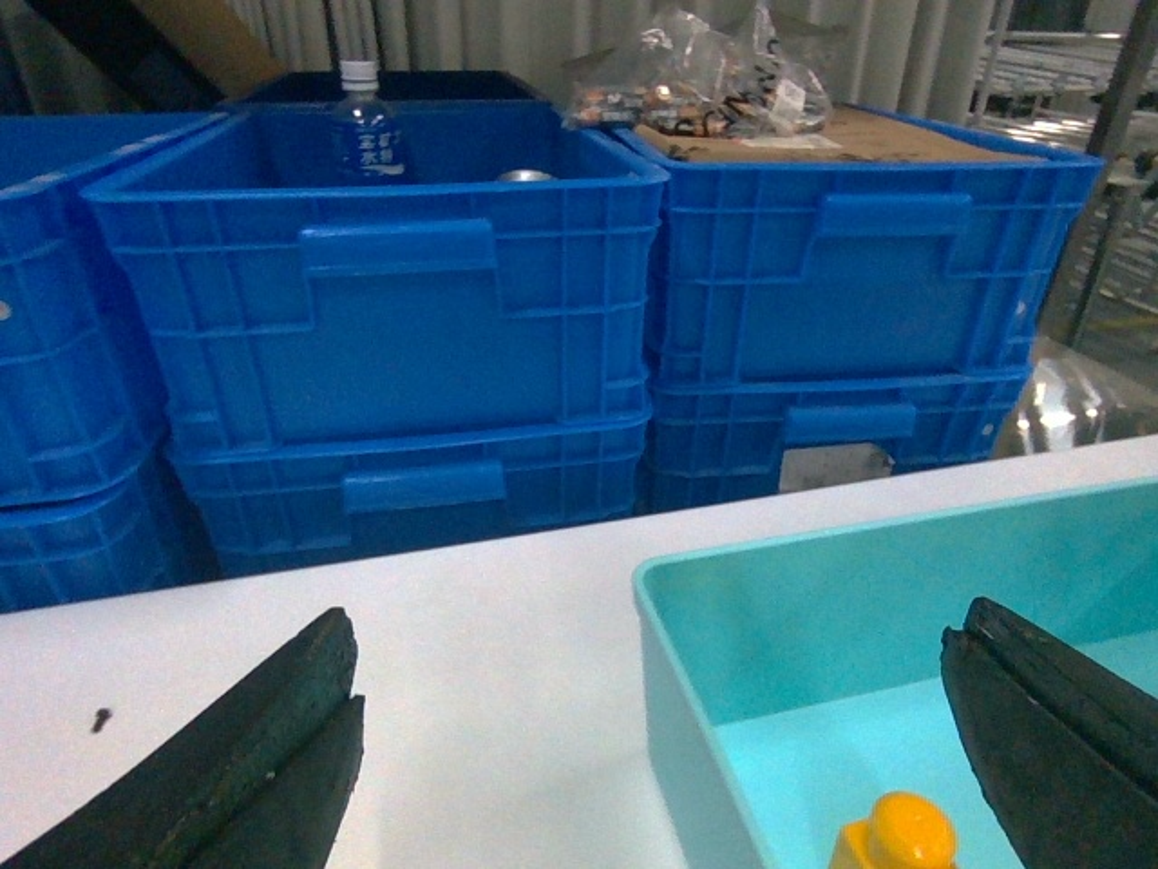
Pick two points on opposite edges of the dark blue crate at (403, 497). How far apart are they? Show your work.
True span ~ 28.9 cm
Opposite edges: (202, 514), (633, 478)
Span in pixels = sqrt((633 - 202)**2 + (514 - 478)**2) = 433 px
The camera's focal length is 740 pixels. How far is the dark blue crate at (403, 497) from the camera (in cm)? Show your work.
Distance from the camera = focal length * true span / span in pixels = 740 * 28.9 / 433 = 49.4 cm
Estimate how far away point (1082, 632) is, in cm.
37.9
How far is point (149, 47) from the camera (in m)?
1.025
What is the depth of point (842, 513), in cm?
50.6
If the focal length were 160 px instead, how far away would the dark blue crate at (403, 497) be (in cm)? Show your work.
Distance from the camera = focal length * true span / span in pixels = 160 * 28.9 / 433 = 10.7 cm
